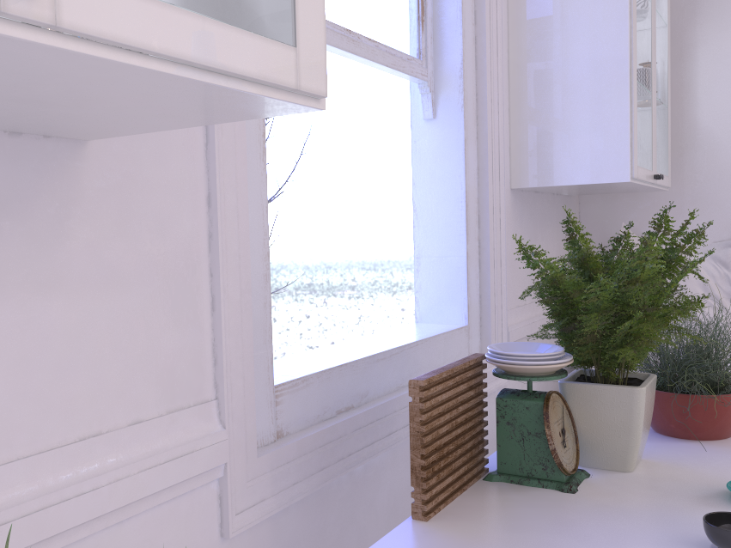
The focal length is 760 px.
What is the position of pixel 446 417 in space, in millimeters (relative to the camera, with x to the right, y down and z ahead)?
(140, 248, 1328)

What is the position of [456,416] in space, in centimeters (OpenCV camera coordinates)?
(17, 26, 139)

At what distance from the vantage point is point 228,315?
129cm

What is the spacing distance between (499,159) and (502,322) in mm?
531

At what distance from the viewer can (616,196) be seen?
3351 millimetres

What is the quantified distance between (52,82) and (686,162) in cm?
303

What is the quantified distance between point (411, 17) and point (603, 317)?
1.26 metres

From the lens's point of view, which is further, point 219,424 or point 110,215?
point 219,424

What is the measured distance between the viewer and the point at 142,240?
1.13 m

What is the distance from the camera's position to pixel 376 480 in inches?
69.8

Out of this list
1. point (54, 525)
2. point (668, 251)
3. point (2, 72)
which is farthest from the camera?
point (668, 251)

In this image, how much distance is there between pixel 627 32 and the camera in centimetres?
239

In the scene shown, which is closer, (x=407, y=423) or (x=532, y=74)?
(x=407, y=423)

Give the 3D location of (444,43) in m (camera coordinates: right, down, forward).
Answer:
(0.24, -0.71, 2.35)

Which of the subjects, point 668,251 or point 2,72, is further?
point 668,251

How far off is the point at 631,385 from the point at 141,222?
3.29ft

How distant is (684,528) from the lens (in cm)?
122

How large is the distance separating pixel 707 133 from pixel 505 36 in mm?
1131

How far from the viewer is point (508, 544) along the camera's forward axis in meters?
1.17

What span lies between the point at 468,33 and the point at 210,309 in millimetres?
1479

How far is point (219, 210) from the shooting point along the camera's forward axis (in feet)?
4.11

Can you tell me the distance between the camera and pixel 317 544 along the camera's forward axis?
1.55 metres

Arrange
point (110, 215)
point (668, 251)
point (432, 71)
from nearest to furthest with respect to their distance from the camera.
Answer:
point (110, 215) → point (668, 251) → point (432, 71)
